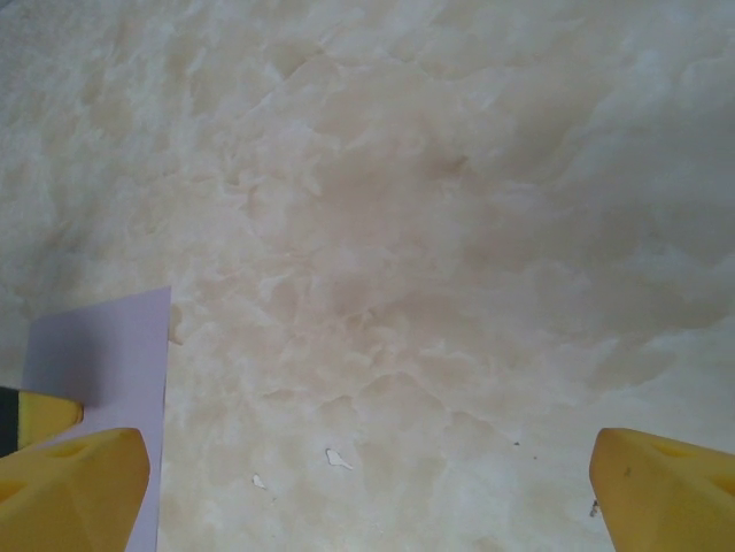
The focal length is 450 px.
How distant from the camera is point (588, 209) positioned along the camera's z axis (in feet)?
0.60

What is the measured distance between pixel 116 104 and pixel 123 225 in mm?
127

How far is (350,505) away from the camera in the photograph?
0.695 feet

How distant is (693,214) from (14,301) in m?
0.53

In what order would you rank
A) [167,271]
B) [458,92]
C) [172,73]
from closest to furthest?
[458,92]
[167,271]
[172,73]

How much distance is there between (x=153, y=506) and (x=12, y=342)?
0.841ft

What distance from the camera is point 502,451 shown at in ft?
0.60

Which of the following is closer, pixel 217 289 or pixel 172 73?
pixel 217 289

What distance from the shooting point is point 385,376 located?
21.5 cm

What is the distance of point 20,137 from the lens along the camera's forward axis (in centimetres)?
50.0

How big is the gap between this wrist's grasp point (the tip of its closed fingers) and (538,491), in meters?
0.11

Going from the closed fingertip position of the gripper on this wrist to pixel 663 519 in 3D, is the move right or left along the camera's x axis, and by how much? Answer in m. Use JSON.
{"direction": "right", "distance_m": 0.048}

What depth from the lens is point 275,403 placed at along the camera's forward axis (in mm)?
246

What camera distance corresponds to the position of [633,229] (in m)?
0.17

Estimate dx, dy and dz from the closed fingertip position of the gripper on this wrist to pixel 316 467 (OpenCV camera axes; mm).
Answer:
(-26, 58, 132)

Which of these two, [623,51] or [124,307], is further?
[124,307]

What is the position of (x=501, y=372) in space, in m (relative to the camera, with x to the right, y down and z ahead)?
(0.056, 0.038, 0.189)

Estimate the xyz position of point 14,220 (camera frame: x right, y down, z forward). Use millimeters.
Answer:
(-369, -63, 466)

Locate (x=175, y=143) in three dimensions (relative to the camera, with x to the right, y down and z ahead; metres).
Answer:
(-0.147, -0.105, 0.343)

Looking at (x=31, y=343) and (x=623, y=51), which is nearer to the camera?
(x=623, y=51)

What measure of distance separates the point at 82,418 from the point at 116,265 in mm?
115

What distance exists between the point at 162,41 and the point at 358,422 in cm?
35.9

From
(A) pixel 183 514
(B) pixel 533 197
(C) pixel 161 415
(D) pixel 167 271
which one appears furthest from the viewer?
(D) pixel 167 271

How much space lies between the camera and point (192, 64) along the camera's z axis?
35.1 centimetres

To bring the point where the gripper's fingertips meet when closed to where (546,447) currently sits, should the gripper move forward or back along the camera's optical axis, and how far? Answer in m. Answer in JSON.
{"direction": "forward", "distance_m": 0.081}

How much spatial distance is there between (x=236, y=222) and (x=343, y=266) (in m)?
0.09

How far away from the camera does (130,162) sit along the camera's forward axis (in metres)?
0.37
